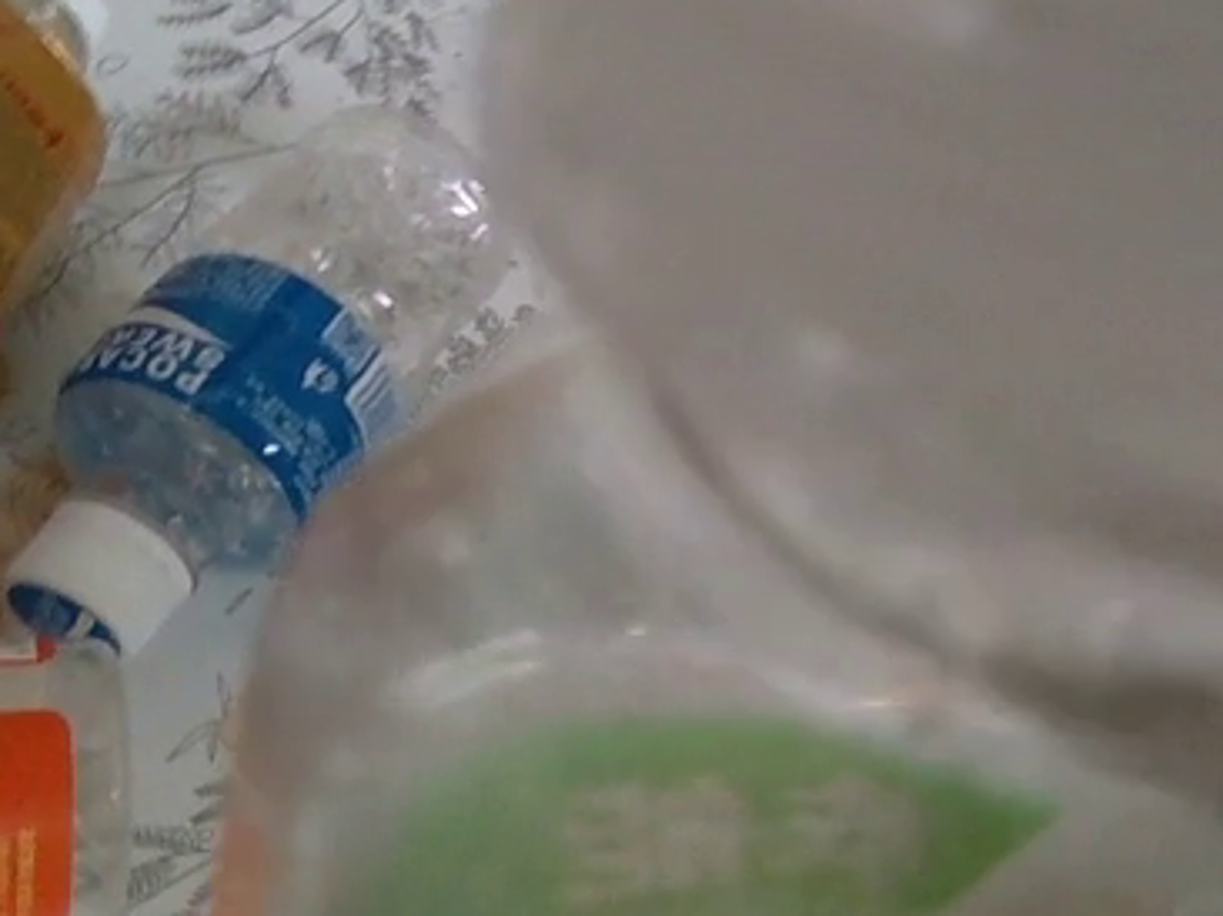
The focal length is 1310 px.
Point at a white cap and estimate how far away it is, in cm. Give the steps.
Position in the image: (98, 576)
Opposite edges: (37, 532), (151, 630)
Apparent size = √((151 − 37)² + (630 − 532)²) = 150 px
Physical size ≈ 2.9 cm
Depth = focal length × physical size / apparent size = 1310 × 2.9 / 150 = 25.3 cm
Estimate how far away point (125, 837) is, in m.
0.249
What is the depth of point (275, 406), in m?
0.281
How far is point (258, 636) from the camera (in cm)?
32.2
